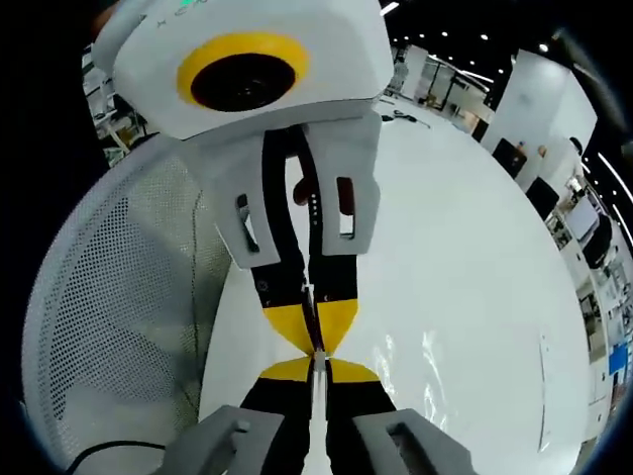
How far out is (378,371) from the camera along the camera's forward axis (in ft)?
0.604

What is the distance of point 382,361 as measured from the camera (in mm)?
192

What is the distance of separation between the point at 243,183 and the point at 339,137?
0.144ft

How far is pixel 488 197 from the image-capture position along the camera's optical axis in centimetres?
50.0

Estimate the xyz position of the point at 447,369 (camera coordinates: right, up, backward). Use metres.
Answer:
(0.162, -0.158, -0.187)

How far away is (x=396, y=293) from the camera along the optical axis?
248mm

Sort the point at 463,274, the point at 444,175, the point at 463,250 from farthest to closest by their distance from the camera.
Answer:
the point at 444,175 > the point at 463,250 > the point at 463,274

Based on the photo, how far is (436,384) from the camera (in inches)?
6.86

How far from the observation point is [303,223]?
0.980 ft

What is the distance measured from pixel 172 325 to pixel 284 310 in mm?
157

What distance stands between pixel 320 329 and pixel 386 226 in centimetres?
24.6

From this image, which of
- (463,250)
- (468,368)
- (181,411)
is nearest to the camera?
(181,411)

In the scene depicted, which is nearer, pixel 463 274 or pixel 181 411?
pixel 181 411

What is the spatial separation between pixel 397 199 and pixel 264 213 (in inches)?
13.26

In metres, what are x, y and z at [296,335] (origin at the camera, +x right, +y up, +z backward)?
(-0.011, -0.054, -0.110)

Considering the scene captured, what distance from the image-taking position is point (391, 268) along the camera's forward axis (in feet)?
0.890

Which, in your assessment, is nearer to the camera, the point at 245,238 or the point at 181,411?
the point at 245,238

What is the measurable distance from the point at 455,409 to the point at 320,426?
0.170 meters

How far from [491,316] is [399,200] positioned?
26.7 cm

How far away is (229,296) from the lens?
215 mm

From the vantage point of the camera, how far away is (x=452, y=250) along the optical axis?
0.316m

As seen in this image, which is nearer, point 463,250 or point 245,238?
point 245,238

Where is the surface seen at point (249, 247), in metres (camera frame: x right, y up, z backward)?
(-0.032, -0.004, -0.097)
